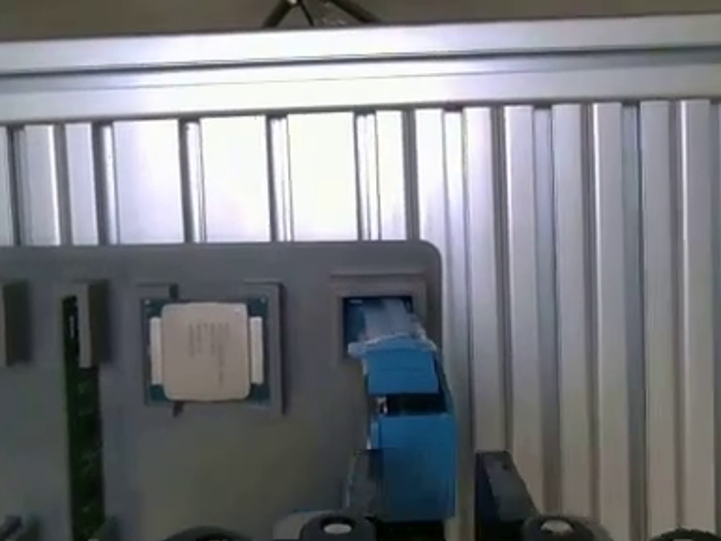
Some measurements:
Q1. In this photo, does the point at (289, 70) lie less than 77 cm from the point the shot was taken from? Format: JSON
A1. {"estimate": true}

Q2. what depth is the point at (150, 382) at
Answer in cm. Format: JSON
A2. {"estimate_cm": 32.3}

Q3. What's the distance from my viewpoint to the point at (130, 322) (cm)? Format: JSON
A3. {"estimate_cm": 32.9}

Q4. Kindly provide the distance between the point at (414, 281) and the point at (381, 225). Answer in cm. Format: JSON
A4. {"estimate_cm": 4.2}

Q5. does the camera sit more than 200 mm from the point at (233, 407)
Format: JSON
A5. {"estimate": true}

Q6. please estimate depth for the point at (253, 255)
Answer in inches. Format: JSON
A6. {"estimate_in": 12.9}

